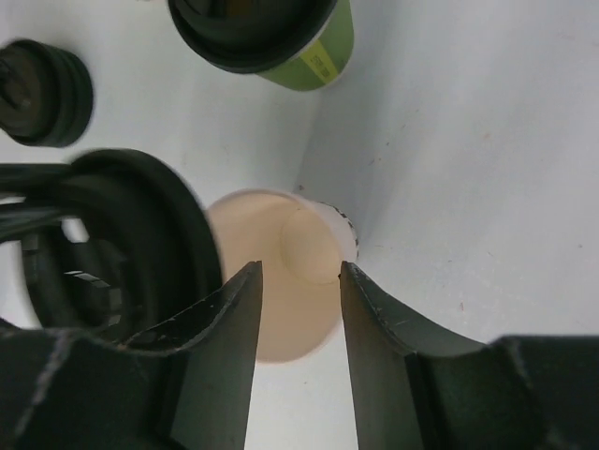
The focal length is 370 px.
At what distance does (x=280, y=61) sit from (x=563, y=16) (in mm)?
184

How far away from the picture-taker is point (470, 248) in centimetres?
25.2

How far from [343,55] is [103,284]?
19.2 cm

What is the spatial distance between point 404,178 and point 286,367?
179 millimetres

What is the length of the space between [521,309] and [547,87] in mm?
145

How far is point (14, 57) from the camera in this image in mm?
296

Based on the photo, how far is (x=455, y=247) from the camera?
0.255 m

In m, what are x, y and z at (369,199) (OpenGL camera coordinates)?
(0.048, 0.021, -0.268)

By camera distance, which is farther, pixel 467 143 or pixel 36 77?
pixel 36 77

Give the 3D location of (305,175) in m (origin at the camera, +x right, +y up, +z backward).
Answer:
(0.001, 0.039, -0.280)

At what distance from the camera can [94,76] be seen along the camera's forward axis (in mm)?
326

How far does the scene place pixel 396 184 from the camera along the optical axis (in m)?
0.262

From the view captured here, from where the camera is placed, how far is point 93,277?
0.127m

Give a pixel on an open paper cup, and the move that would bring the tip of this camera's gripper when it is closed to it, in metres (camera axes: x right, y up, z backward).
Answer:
(272, 225), offset (-0.022, 0.018, -0.130)

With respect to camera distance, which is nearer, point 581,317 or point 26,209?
point 26,209

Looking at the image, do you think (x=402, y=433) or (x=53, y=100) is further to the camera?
(x=53, y=100)

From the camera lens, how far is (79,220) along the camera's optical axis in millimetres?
120

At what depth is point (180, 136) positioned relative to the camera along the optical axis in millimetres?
308
